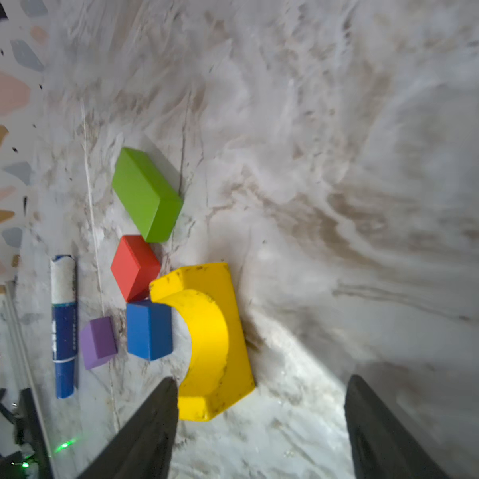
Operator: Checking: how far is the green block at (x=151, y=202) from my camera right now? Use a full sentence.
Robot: The range from the camera to the green block at (x=151, y=202) is 15.5 centimetres.
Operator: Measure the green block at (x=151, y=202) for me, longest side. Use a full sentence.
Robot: The estimate for the length of the green block at (x=151, y=202) is 6.4 centimetres.
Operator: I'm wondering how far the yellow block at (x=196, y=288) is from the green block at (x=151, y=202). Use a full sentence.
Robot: The vector from the green block at (x=151, y=202) to the yellow block at (x=196, y=288) has a length of 6.5 centimetres.
